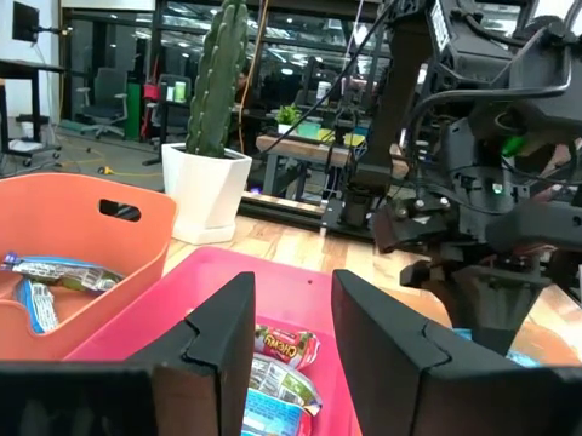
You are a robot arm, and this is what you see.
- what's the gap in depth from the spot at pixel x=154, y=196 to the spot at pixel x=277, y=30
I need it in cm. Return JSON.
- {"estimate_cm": 367.5}
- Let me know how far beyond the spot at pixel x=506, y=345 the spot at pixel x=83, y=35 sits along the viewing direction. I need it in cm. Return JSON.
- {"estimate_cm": 436.5}
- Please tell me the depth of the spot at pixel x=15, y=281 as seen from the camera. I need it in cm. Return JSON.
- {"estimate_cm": 42.6}
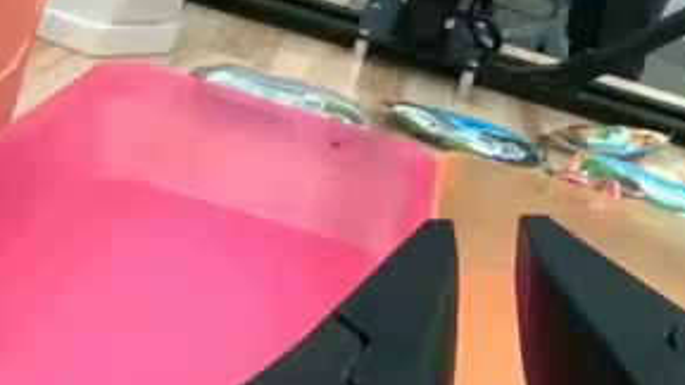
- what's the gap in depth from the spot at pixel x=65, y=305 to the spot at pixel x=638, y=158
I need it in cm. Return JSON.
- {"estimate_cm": 35.8}
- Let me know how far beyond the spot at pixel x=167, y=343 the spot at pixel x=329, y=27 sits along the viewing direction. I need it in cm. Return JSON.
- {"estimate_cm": 45.5}
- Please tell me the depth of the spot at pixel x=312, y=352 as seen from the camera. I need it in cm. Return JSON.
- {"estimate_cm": 6.9}
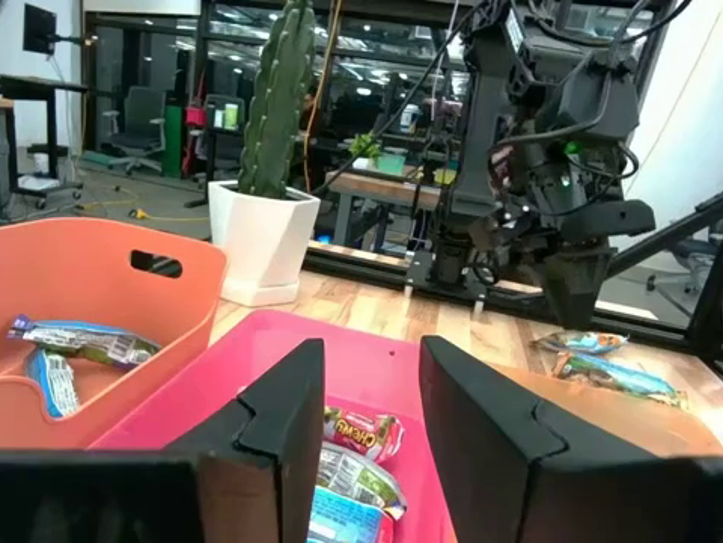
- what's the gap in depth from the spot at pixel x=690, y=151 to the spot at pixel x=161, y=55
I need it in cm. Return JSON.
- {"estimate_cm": 72.4}
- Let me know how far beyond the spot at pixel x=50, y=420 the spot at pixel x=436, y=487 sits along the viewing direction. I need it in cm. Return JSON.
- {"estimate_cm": 11.3}
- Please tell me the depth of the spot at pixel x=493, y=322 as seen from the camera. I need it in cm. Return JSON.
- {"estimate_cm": 76.7}
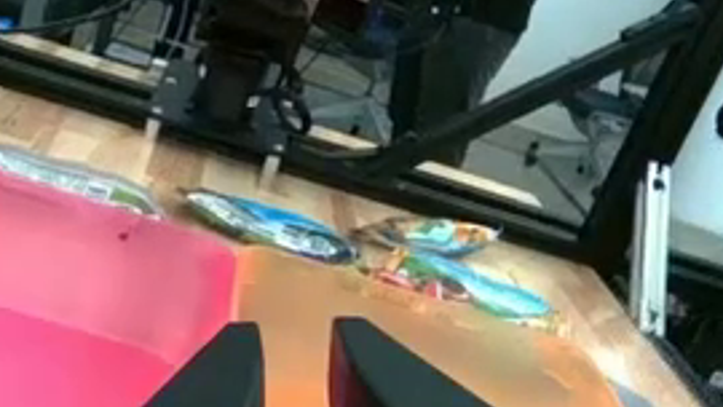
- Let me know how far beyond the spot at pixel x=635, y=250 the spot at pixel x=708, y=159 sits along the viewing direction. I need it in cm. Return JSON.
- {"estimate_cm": 298.8}
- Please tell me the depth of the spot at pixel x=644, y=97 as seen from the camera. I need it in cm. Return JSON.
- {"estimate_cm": 87.8}
